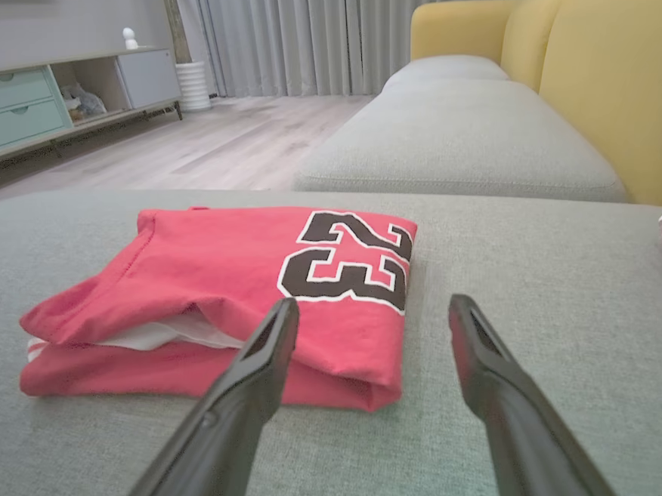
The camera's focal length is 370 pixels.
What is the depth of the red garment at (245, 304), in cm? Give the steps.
Real size ≈ 19.7 cm
Opposite edges: (55, 296), (403, 312)
Apparent size = √((403 - 55)² + (312 - 296)²) = 348 px
Depth = focal length · real size / apparent size = 370 · 19.7 / 348 = 20.9 cm
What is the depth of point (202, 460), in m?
0.060
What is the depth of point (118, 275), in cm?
24.4
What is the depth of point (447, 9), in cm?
229.2
